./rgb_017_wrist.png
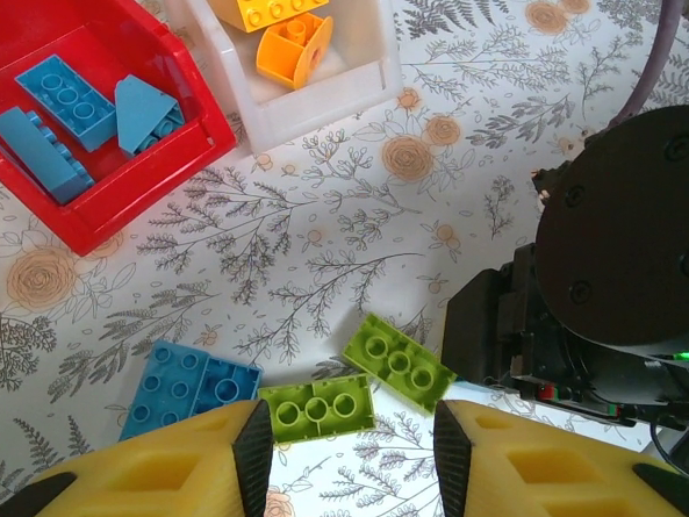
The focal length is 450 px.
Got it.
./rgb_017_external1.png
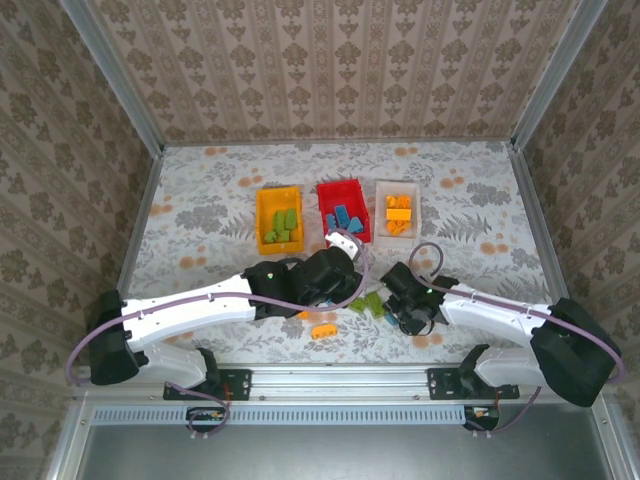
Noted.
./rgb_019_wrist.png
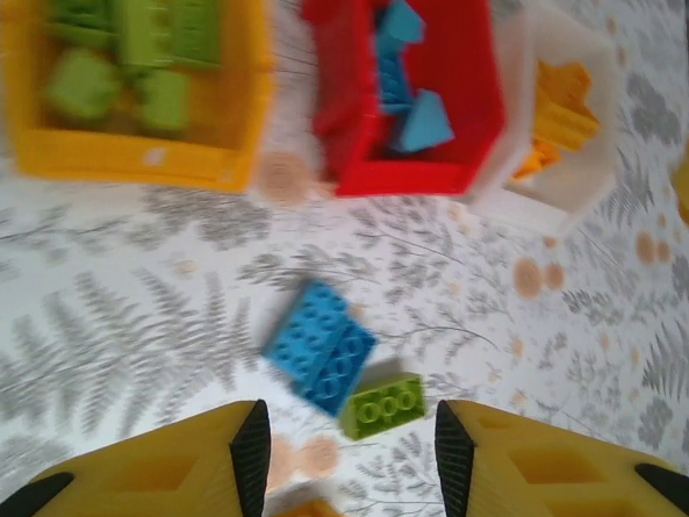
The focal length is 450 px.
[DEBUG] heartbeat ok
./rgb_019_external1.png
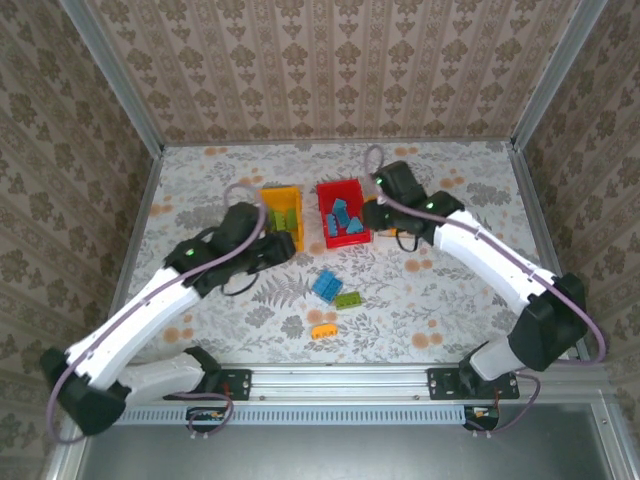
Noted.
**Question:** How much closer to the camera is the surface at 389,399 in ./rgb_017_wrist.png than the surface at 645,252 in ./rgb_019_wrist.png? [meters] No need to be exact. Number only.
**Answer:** 0.26

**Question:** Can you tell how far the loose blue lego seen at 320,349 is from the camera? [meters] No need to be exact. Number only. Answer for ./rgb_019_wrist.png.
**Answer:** 0.30

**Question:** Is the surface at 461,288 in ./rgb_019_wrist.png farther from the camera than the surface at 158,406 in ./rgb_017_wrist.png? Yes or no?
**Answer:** Yes.

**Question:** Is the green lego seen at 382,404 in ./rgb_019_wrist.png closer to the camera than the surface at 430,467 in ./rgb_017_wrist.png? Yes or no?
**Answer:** No.

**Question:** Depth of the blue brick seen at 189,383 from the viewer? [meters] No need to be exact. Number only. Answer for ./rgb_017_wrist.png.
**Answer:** 0.25

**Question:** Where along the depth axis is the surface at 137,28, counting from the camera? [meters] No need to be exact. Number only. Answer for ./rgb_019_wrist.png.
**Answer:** 0.25

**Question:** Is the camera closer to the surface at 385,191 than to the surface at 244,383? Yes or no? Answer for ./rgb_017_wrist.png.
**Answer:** No.

